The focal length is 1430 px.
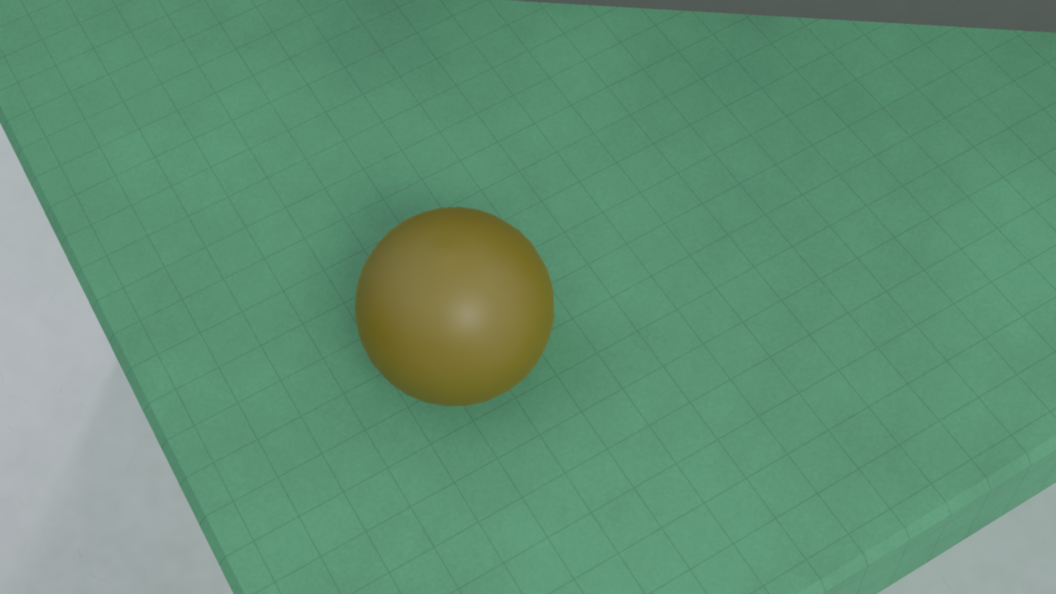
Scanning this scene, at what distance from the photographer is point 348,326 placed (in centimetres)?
30.8

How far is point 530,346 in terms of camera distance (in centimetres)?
27.5

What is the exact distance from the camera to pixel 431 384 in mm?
273

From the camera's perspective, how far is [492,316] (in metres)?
0.27

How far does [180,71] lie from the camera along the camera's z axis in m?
0.35

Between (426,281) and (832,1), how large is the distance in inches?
5.32

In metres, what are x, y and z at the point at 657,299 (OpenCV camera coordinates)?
(0.028, 0.001, 0.307)

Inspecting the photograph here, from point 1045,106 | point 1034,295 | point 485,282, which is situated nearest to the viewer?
point 485,282

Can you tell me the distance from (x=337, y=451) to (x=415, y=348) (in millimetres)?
37

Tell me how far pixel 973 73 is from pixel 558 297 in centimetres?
11.4

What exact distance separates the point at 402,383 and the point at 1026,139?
0.15 meters

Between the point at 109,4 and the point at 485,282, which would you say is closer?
the point at 485,282

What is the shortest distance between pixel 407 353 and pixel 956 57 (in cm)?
15.6

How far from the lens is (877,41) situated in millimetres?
341

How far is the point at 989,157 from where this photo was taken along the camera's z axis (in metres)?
0.32

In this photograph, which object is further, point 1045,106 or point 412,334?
point 1045,106

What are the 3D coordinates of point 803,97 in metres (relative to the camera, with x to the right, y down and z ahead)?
(0.064, -0.046, 0.333)

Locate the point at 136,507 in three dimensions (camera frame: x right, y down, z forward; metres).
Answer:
(-0.345, 0.186, 1.259)

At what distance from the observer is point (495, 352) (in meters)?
0.27

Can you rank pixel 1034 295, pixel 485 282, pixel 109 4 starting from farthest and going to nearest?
1. pixel 109 4
2. pixel 1034 295
3. pixel 485 282

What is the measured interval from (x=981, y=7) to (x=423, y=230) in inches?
5.95

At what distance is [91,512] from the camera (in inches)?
49.56
